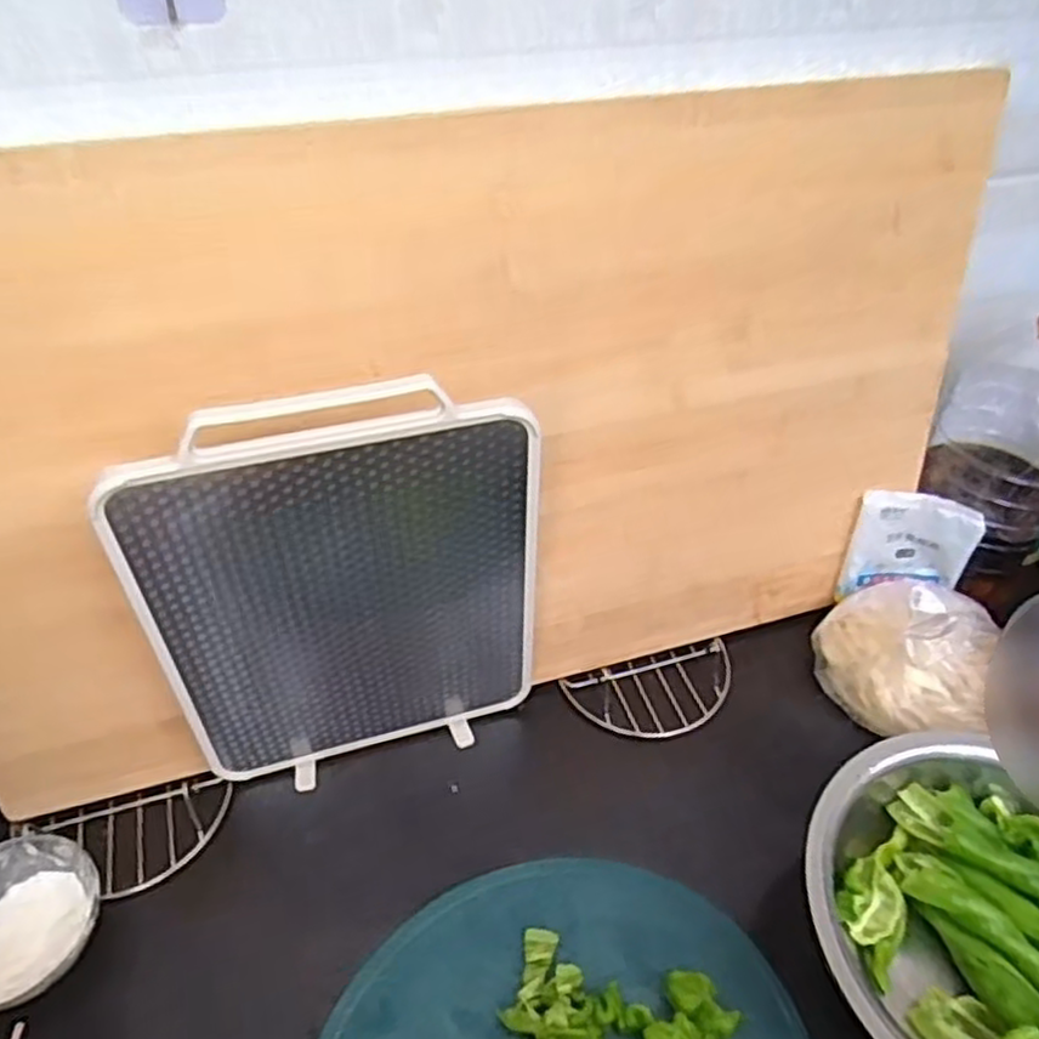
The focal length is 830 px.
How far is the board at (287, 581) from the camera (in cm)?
63.7
